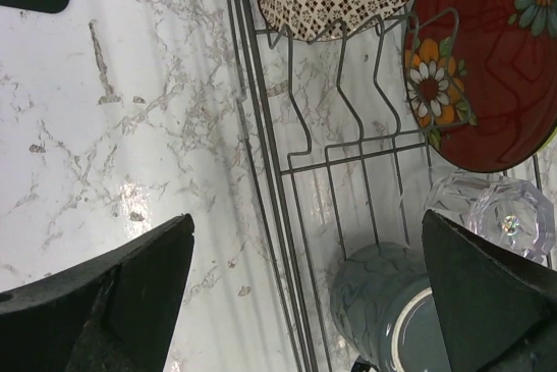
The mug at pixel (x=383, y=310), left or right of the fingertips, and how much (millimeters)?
Approximately 46 mm to the right.

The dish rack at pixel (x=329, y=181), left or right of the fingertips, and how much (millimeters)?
Approximately 17 mm to the right.

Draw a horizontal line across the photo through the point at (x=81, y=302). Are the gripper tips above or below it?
The gripper tips appear above the point at (x=81, y=302) in the photo.

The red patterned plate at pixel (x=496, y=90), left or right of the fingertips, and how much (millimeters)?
Approximately 128 mm to the right.

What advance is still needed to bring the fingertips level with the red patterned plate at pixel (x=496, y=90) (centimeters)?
Close to 13.6 cm.

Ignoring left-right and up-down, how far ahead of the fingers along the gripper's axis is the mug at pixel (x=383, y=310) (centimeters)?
Approximately 1.1 cm.

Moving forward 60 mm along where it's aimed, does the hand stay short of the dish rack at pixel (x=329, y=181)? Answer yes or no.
Yes

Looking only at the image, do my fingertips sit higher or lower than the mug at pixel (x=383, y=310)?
The fingertips are higher in the image.

